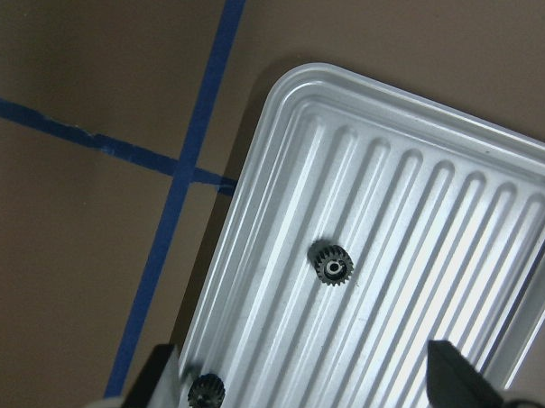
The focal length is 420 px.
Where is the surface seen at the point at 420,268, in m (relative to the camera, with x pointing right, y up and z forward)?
(0.088, -0.039, 0.250)

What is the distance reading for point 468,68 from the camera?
226 millimetres

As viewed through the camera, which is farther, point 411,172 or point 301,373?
point 301,373

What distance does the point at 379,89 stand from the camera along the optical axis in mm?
220

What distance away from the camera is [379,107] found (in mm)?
227

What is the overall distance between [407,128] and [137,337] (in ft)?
0.663

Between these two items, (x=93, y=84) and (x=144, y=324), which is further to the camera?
(x=144, y=324)

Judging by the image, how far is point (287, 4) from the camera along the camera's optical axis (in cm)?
21.7

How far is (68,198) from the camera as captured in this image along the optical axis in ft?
0.777

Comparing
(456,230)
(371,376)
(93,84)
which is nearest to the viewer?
(93,84)

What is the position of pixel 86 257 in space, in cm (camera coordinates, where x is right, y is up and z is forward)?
(-10.9, -3.1, 24.5)

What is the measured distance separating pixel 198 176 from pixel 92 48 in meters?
0.088

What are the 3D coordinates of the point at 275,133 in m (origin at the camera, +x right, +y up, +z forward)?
(0.002, 0.038, 0.227)

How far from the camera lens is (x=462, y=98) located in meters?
0.230

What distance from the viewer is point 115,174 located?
0.769 feet

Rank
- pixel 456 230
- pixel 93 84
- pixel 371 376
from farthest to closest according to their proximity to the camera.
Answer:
pixel 371 376
pixel 456 230
pixel 93 84

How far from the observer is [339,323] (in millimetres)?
257

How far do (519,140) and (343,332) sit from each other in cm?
15.1

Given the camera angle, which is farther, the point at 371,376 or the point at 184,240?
the point at 371,376

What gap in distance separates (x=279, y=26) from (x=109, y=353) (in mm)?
217

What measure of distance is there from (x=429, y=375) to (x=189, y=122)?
0.549 feet

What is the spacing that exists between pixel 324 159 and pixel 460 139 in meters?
0.077

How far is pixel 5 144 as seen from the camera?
0.229 meters
